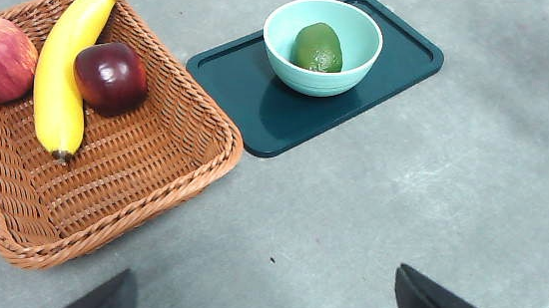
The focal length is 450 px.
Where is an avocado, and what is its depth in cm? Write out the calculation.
Pixel: (319, 48)
Opposite edges: (292, 47), (339, 47)
Size in pixels = 339 - 292 = 47 px
True size ≈ 4.9 cm
Depth = focal length · true size / size in pixels = 450 · 4.9 / 47 = 46.9 cm
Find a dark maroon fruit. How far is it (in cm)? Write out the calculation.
Pixel: (112, 78)
Opposite edges: (104, 44), (118, 113)
Size in pixels = √((118 - 104)² + (113 - 44)²) = 70 px
True size ≈ 6.3 cm
Depth = focal length · true size / size in pixels = 450 · 6.3 / 70 = 40.5 cm
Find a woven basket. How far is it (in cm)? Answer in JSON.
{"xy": [142, 181], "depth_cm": 40.8}
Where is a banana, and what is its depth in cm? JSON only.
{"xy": [66, 62], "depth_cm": 42.7}
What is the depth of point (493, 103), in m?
0.492
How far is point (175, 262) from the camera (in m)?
0.373
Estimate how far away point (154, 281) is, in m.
0.363
